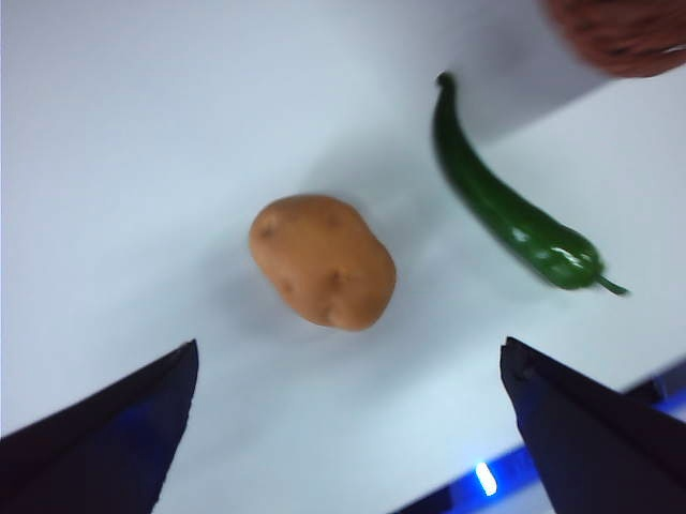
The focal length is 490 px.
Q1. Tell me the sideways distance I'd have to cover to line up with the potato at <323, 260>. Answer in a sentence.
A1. Relative to the jaws, the side-to-side position of the potato at <323, 260> is 1.5 centimeters left.

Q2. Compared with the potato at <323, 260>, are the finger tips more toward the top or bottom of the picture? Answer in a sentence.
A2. The finger tips are closer to the bottom edge than the potato at <323, 260>.

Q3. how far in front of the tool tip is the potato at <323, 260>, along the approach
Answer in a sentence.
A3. Ignoring sideways offset, the potato at <323, 260> is ahead of the fingertips along the approach axis by 12.3 centimeters.

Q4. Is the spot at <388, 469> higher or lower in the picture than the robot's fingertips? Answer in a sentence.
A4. The spot at <388, 469> is lower in the picture.

